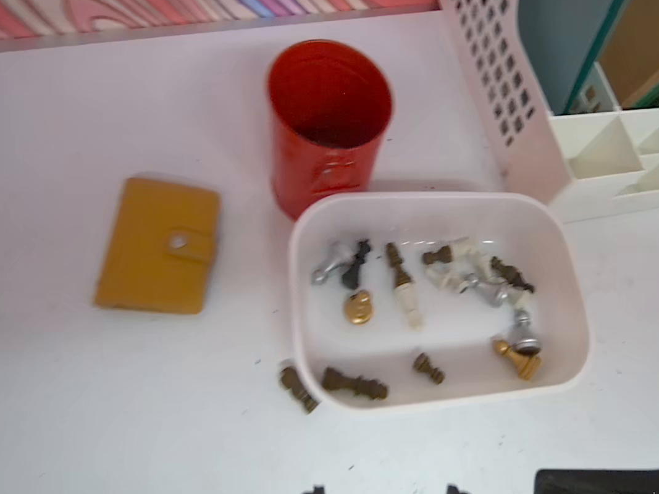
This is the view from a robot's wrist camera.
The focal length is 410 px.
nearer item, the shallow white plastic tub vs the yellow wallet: the yellow wallet
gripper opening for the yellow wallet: 8 centimetres
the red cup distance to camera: 35 centimetres
